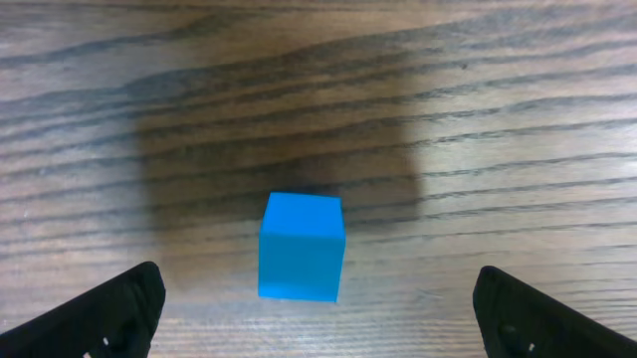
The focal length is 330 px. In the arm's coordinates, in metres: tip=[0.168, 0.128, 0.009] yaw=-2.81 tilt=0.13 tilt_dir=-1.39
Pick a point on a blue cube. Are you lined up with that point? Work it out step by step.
Blue cube: pixel (302, 248)
Where the gripper would land: (318, 282)
Gap right in the image ≈ -0.006 m
Gap up in the image ≈ 0.011 m
Image right, in the arm's axes = (cos(yaw), sin(yaw)) = (cos(-2.81), sin(-2.81)) = (-0.946, -0.326)
Image up, in the arm's axes = (-sin(yaw), cos(yaw)) = (0.326, -0.946)
Move = gap right × image right + gap up × image up = -0.006 × (-0.946, -0.326) + 0.011 × (0.326, -0.946) = (0.009, -0.008) m
Goal = tip + move = (0.168, 0.128) + (0.009, -0.008) = (0.177, 0.120) m
Length of the move = √(0.009² + (-0.008)²) = 0.012 m
Lined up (within 0.02 m)? 0.012 < 0.02, so yes
